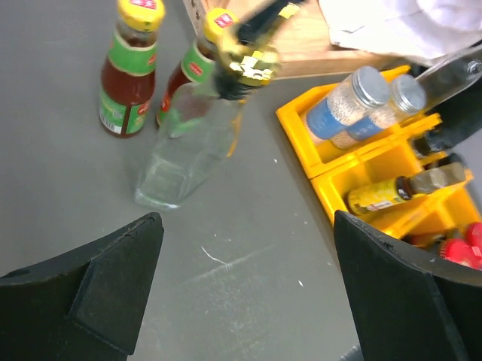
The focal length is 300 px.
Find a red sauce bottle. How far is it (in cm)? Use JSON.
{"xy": [128, 75], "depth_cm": 26.5}
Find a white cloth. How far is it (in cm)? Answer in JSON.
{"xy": [420, 30], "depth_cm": 57.4}
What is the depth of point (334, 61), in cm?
53.6
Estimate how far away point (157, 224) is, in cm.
14.3
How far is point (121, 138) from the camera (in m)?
0.371
